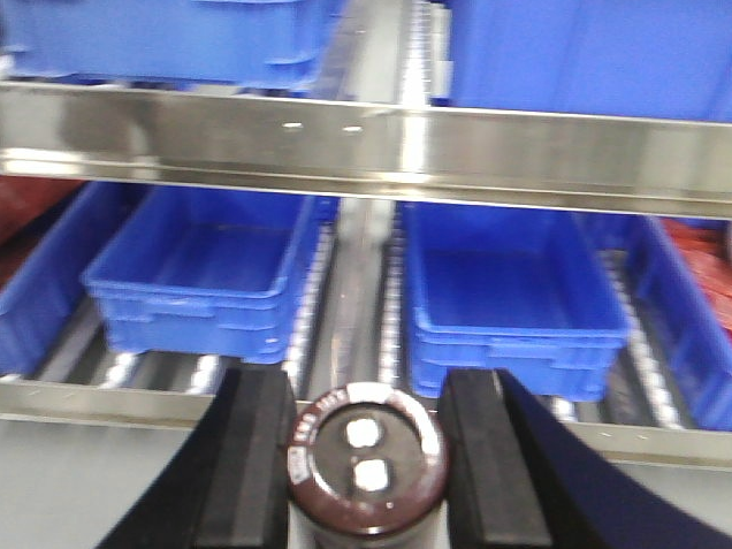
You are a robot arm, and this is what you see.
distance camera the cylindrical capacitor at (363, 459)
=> around 0.10 m
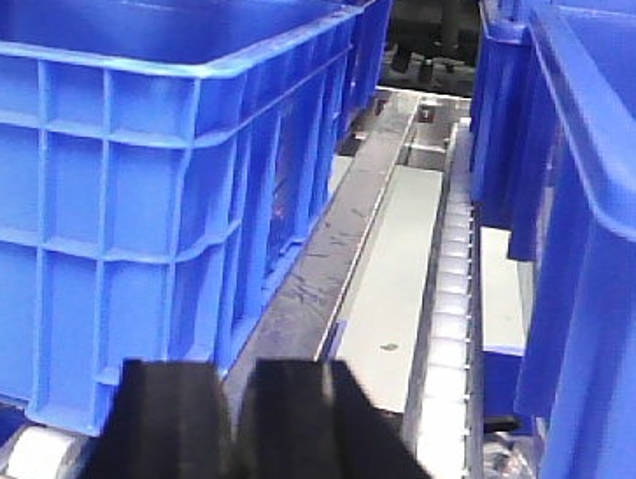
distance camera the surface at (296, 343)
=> around 0.45 m
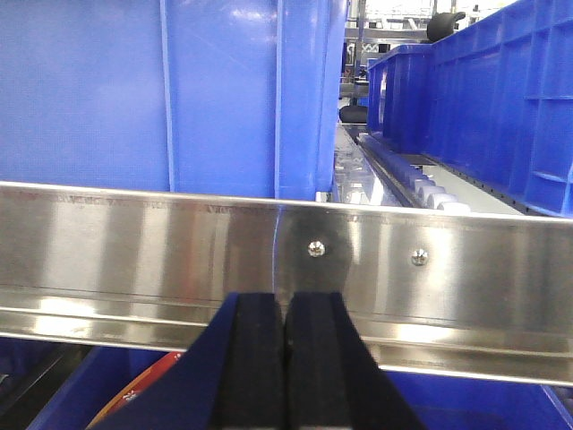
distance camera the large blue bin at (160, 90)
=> around 0.27 m
